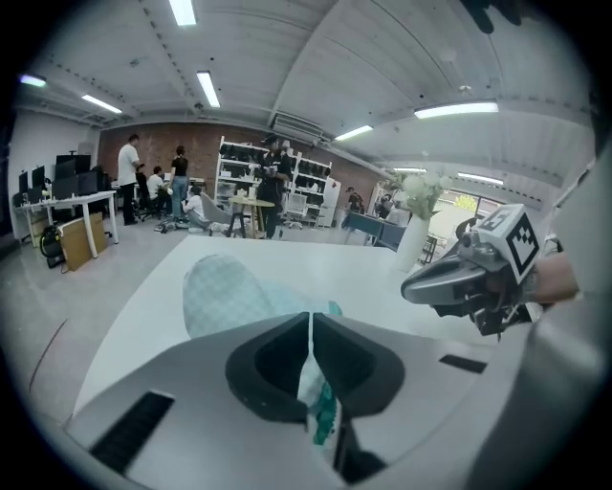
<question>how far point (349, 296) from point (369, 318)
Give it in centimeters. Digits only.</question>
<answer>5.9</answer>
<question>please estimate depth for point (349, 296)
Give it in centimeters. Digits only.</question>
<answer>26.1</answer>
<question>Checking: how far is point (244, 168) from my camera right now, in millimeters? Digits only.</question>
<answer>3194</answer>
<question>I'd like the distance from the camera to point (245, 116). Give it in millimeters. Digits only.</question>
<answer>2869</answer>
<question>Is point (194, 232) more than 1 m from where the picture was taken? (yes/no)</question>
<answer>yes</answer>
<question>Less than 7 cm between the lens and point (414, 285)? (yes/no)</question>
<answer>no</answer>
